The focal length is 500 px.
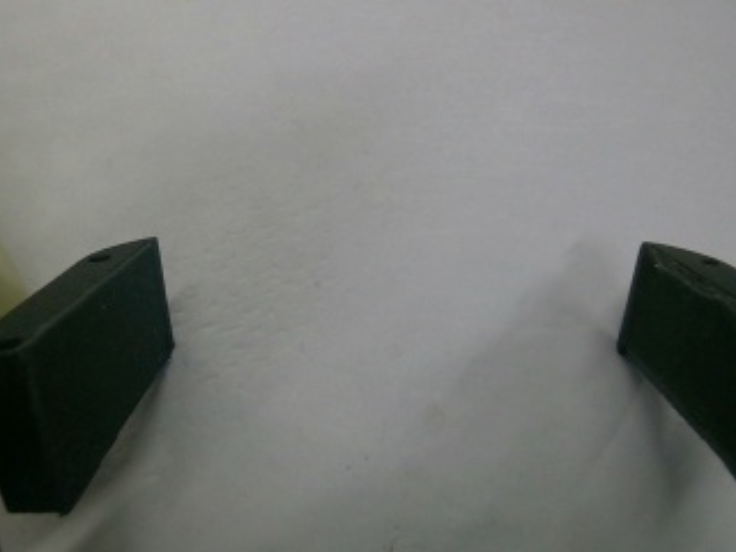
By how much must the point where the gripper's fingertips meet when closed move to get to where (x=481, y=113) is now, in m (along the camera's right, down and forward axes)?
(0.019, -0.046, 0.008)

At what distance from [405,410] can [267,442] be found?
0.081ft

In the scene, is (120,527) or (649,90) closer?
(120,527)

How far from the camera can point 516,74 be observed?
5.02 inches

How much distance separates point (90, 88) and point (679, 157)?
0.467ft

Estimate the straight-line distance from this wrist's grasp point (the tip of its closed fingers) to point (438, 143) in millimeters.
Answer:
38

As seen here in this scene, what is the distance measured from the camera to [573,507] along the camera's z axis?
8.4 cm

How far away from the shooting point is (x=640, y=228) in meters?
0.109

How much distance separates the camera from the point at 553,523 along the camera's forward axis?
3.25 inches

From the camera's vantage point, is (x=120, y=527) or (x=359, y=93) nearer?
(x=120, y=527)

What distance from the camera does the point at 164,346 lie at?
0.088 m

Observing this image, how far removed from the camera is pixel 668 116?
12.4 centimetres

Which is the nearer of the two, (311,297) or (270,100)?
(311,297)

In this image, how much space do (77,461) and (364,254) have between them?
0.061m

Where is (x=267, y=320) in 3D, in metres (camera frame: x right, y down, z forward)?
(-0.019, 0.009, 0.096)

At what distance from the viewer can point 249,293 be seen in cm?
9.8

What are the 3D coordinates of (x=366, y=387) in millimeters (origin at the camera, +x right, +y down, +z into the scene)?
(0, 20, 91)

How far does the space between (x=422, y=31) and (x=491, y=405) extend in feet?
0.325

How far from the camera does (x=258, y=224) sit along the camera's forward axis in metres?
0.105

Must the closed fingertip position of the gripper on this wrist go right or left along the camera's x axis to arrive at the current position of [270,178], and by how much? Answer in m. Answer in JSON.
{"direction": "left", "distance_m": 0.031}

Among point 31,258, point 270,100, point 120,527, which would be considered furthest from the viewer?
point 270,100

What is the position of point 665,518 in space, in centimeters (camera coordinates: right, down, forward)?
(5.0, 4.1, 8.4)

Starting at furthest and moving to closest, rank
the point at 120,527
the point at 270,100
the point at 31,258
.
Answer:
the point at 270,100
the point at 31,258
the point at 120,527

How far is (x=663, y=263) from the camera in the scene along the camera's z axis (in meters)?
0.081

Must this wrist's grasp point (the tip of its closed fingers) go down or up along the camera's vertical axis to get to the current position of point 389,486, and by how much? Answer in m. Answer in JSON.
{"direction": "down", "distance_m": 0.029}

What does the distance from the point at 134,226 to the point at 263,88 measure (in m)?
0.046

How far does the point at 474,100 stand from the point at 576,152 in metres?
0.027
